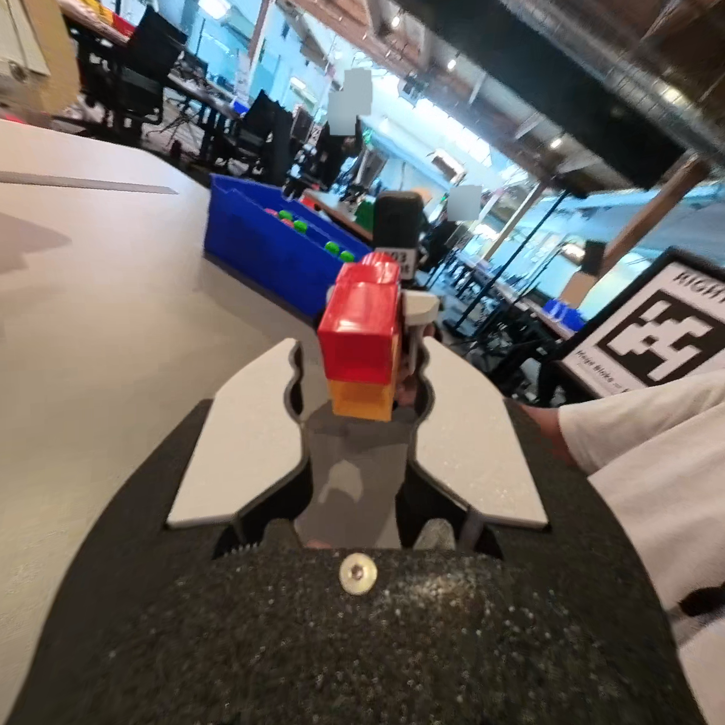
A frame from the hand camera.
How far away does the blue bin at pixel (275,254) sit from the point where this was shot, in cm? 43.3 cm.
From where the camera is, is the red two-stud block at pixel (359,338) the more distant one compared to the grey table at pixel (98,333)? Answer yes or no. No.
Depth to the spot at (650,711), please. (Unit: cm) 3.9 cm.
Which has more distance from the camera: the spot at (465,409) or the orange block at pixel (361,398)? The orange block at pixel (361,398).
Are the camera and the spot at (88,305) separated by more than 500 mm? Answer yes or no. No.
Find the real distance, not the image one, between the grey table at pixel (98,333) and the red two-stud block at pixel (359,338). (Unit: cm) 24.3 cm.
